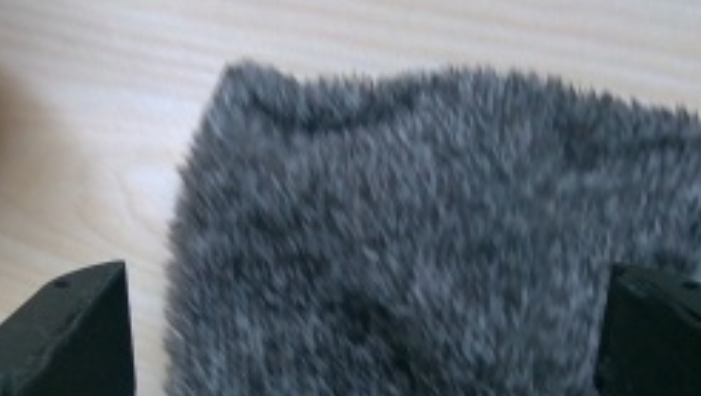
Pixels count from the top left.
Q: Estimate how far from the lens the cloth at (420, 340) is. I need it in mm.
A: Depth: 131 millimeters.
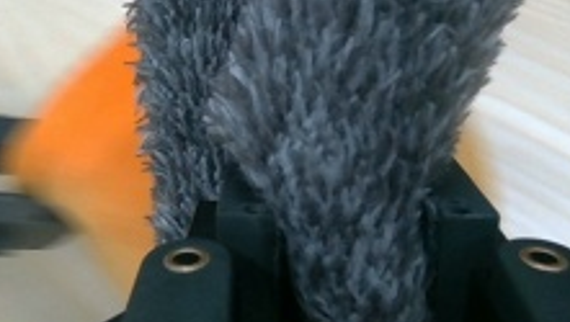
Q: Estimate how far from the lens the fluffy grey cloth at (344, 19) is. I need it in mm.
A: Depth: 70 millimeters.
